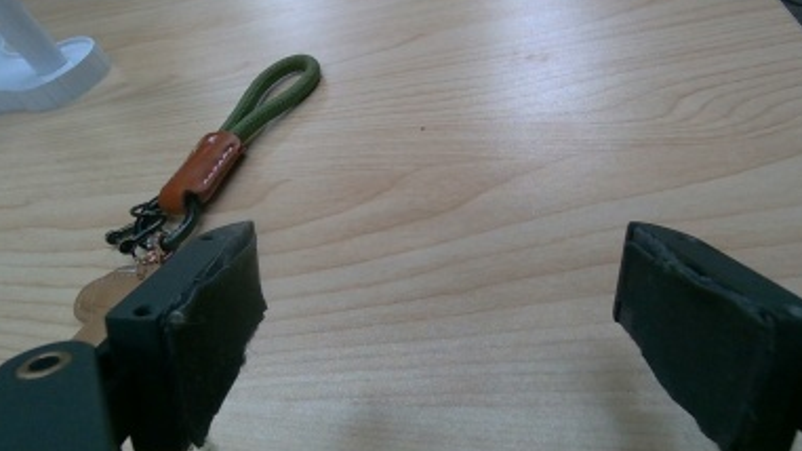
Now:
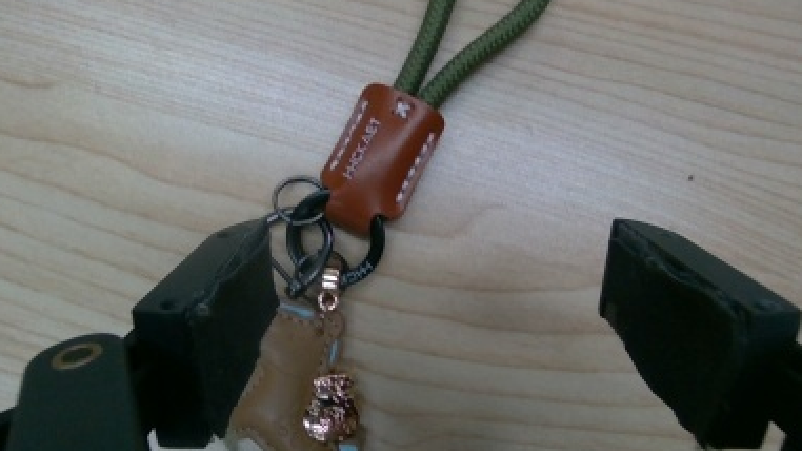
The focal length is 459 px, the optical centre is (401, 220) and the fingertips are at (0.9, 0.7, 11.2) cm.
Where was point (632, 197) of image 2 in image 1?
[381, 149]
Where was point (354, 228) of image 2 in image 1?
[175, 209]
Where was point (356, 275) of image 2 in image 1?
[172, 237]
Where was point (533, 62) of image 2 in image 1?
[311, 111]
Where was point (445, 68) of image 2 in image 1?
[249, 117]
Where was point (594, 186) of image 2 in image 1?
[352, 152]
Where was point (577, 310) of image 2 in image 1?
[346, 224]
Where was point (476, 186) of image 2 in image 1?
[270, 175]
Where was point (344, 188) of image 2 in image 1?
[169, 187]
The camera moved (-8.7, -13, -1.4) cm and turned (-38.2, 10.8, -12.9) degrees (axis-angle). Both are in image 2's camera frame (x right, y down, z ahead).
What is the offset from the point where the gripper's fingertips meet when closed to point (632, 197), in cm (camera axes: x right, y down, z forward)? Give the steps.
In image 1: (381, 149)
Lens distortion: small
With the camera's turn undone = (381, 149) rotated by (38.2, -10.8, 12.9) degrees = (332, -298)
Disparity in y = -298 − 197 = -495 px
Pixels from centre = -298 − 220 = -518 px
Depth = (focal length × move down − pixels from centre × move ahead) ÷ disparity = (459 × (-13) − (-518) × (-1.4)) ÷ (-495) = (-5967 − 725.2) ÷ (-495) = -6692.2 ÷ (-495) = 13.5 cm
Right of the camera = (x − centre x) × depth ÷ focal length = (632 − 401) × 13.5 ÷ 459 = 6.8 cm
Down from the camera = (y − centre y) × depth ÷ focal length = (197 − 220) × 13.5 ÷ 459 = -0.7 cm
Offset = (right, down, depth) − fingertips = (6.8, -0.7, 13.5) − (0.9, 0.7, 11.2) = (5.9, -1.4, 2.3) cm
If I closed now, would that point be between the fingertips? no
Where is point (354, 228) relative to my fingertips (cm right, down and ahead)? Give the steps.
In image 1: (175, 209)
Lens distortion: small
With the camera's turn undone = (175, 209) rotated by (38.2, -10.8, 12.9) degrees = (-8, -299)
Disparity in y = -299 − 228 = -527 px
Pixels from centre = -299 − 220 = -519 px
Depth = (focal length × move down − pixels from centre × move ahead) ÷ disparity = (459 × (-13) − (-519) × (-1.4)) ÷ (-527) = (-5967 − 726.6) ÷ (-527) = -6693.6 ÷ (-527) = 12.7 cm
Right of the camera = (x − centre x) × depth ÷ focal length = (354 − 401) × 12.7 ÷ 459 = -1.3 cm
Down from the camera = (y − centre y) × depth ÷ focal length = (228 − 220) × 12.7 ÷ 459 = 0.2 cm
Offset = (right, down, depth) − fingertips = (-1.3, 0.2, 12.7) − (0.9, 0.7, 11.2) = (-2.2, -0.5, 1.5) cm
If I closed now, would that point be between the fingertips? no
